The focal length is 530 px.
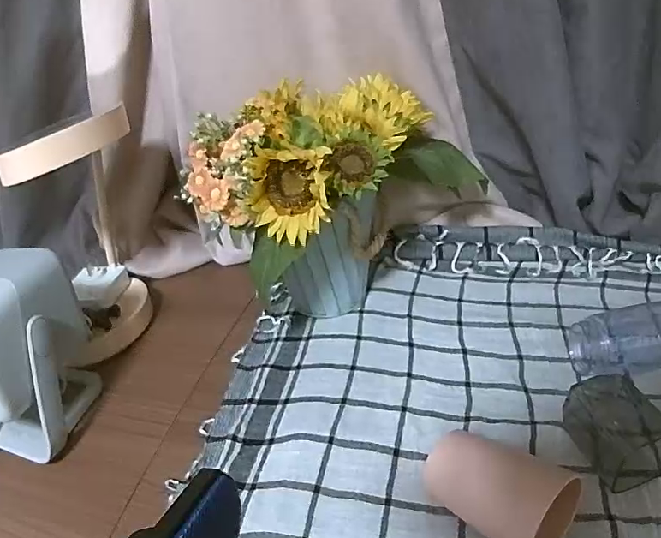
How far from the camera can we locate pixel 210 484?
3.94 inches

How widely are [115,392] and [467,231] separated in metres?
0.50

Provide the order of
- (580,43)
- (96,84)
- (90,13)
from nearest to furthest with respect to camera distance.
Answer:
1. (580,43)
2. (90,13)
3. (96,84)

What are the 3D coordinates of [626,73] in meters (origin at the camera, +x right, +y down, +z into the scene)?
(0.341, -0.249, 0.533)

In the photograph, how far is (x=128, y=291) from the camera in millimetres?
710

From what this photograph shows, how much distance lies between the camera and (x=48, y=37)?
0.68 meters

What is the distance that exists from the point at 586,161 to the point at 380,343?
350mm

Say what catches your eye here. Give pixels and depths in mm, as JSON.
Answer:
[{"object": "pink cup", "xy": [503, 505], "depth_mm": 309}]

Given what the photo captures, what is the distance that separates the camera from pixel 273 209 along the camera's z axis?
1.658 ft

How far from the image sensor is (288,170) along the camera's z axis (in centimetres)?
48.9

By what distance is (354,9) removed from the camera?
0.59m

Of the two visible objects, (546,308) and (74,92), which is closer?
(546,308)

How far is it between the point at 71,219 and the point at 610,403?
35.23 inches

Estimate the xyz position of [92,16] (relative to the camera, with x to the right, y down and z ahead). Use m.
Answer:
(-0.358, -0.356, 0.636)

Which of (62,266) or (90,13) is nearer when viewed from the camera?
(62,266)

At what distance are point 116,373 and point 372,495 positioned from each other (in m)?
0.37

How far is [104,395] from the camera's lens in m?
0.58

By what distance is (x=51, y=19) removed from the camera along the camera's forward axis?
0.67m
